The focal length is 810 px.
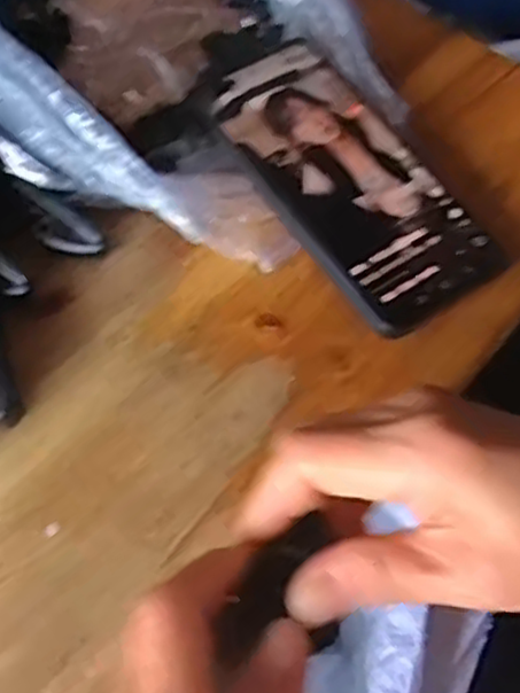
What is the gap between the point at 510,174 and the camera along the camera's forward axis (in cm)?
44.8

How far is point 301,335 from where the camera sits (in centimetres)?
37.2

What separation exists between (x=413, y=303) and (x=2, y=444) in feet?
0.633

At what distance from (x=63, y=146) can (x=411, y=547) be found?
24.3 cm

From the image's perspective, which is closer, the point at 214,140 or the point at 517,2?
the point at 214,140

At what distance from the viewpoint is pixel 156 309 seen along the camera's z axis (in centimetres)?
37.9

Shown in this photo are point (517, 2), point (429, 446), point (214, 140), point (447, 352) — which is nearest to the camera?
point (429, 446)

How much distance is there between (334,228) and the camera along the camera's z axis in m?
0.387

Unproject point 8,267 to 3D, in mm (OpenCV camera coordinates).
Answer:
(-114, -36, 358)

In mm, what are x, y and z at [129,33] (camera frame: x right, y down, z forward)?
(-77, -184, 470)

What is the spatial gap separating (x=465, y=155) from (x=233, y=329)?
0.175m

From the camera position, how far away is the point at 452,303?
0.379 meters

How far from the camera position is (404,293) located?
1.240ft

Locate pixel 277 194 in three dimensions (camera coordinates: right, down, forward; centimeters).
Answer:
(0.8, -7.4, 39.4)

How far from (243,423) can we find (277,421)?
0.047 ft

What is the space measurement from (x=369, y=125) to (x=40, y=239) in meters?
0.176

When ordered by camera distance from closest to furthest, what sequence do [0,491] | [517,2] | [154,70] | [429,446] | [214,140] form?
[429,446], [0,491], [214,140], [154,70], [517,2]

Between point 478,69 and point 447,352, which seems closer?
point 447,352

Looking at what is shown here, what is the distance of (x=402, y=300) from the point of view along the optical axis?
37.7 cm

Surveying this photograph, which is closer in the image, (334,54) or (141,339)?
(141,339)

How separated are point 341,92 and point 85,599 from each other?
28.1cm

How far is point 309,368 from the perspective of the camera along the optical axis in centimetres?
36.5

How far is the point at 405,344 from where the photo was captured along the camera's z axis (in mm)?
368
